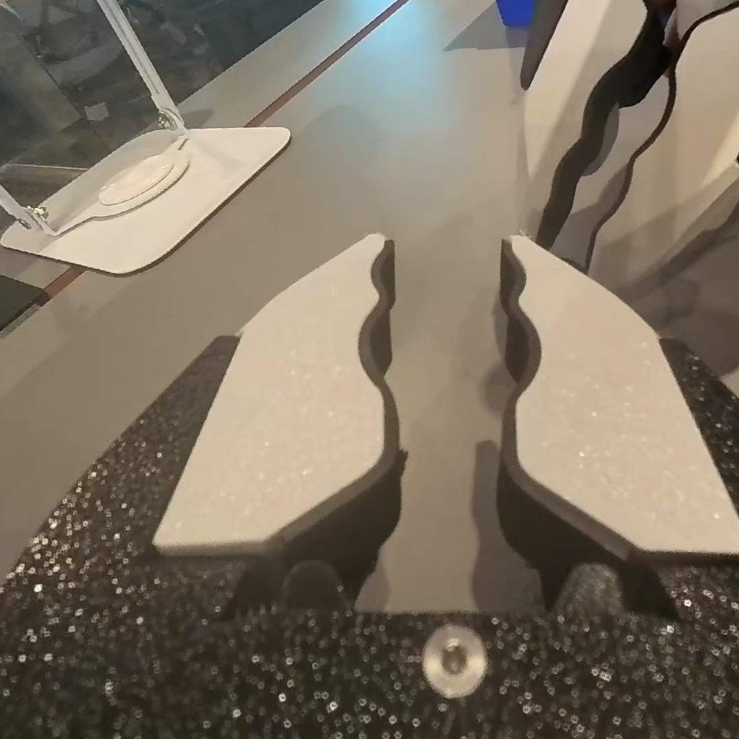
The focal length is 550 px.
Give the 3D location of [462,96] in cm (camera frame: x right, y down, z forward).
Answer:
(6.6, -19.3, 35.4)

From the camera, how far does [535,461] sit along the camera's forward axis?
0.073 metres

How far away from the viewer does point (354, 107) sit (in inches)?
16.22

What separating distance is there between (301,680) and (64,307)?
1.221 feet

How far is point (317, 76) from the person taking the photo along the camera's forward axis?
1.602 feet

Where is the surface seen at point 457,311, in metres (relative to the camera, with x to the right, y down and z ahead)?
(0.039, -0.026, 0.232)

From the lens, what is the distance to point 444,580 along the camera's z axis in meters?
0.169

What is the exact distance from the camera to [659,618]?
62 millimetres

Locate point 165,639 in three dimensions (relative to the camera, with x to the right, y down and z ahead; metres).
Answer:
(-0.019, 0.026, 0.063)

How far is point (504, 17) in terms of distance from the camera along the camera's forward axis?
1.296ft

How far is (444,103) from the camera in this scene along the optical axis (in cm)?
35.8

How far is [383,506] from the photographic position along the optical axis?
0.249 feet

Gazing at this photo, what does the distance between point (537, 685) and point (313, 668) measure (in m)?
0.020

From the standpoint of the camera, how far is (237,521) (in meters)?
0.072
